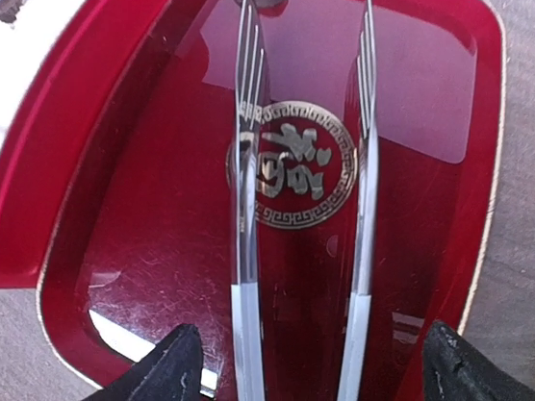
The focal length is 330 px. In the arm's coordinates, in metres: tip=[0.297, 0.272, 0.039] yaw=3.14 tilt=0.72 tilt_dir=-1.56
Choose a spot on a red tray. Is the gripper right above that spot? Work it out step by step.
Red tray: pixel (138, 237)
Where the gripper would land: (312, 327)
Offset right in the image ≈ -0.075 m
Offset up in the image ≈ 0.035 m
Image right, in the arm's axes = (cos(yaw), sin(yaw)) = (cos(3.14), sin(3.14)) = (-1.000, 0.002)
Image up, in the arm's axes = (-sin(yaw), cos(yaw)) = (-0.002, -1.000)
Move = offset right * image right + offset up * image up = -0.075 * (-1.000, 0.002) + 0.035 * (-0.002, -1.000) = (0.075, -0.035) m
New position = tip + move = (0.297, 0.272) + (0.075, -0.035) = (0.372, 0.237) m
Length of the move = sqrt(0.075^2 + (-0.035)^2) = 0.083 m
Lined up (within 0.02 m)? 0.083 >= 0.02, so no
